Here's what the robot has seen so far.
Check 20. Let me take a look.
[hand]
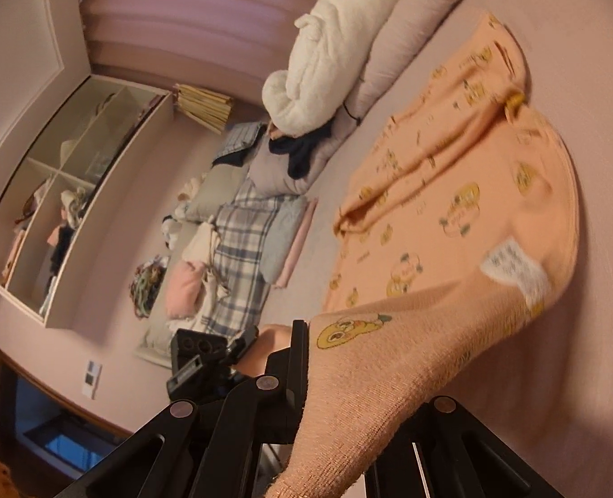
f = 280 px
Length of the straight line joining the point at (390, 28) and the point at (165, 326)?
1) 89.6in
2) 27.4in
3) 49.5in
3)

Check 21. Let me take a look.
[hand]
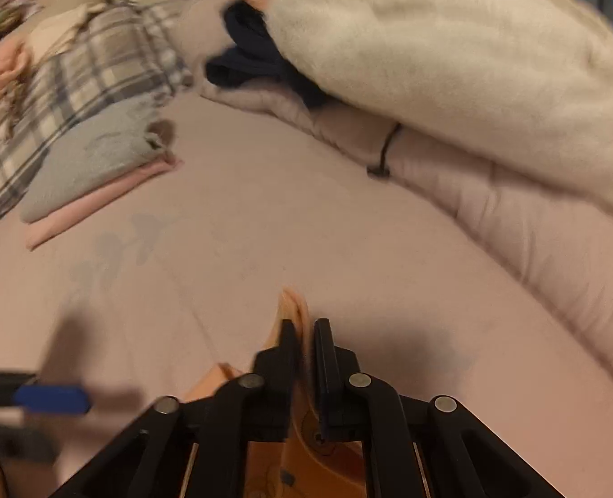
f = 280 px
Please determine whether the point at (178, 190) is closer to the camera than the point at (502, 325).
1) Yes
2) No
2)

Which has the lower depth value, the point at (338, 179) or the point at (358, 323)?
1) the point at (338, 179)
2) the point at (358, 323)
2)

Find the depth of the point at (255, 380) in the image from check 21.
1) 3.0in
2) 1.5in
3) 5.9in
1)

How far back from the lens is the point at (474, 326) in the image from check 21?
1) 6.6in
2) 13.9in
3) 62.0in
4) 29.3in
1)

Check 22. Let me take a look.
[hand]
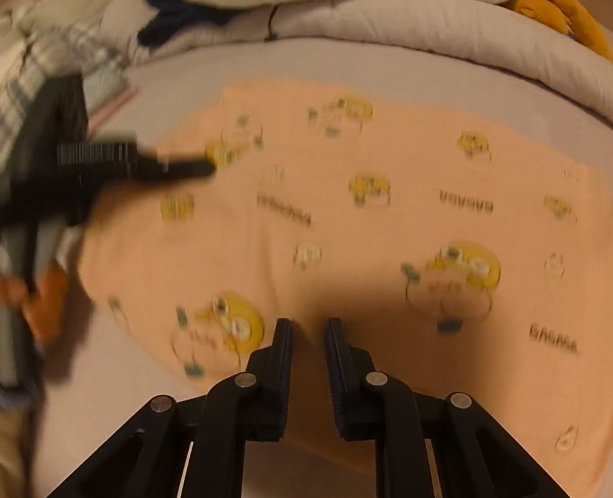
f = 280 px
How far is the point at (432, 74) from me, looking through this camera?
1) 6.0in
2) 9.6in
2)

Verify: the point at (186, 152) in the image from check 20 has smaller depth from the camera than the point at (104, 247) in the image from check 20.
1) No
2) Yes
1)

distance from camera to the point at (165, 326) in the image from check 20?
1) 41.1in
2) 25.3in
1)

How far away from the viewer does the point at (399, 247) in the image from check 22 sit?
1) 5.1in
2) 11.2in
1)

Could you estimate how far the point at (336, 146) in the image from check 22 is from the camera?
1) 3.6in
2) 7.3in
2)

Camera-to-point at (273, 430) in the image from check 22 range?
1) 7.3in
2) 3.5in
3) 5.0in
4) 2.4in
4)

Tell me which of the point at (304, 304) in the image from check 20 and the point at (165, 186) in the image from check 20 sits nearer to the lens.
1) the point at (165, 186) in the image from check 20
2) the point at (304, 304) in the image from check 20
2)

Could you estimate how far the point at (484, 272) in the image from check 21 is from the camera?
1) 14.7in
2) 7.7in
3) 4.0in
2)

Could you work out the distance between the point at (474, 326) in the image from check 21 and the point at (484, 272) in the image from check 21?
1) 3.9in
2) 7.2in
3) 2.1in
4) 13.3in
3)

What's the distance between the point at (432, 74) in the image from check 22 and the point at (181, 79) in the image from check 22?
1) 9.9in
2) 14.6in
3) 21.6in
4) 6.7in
2)

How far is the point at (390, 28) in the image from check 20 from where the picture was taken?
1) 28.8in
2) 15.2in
2)

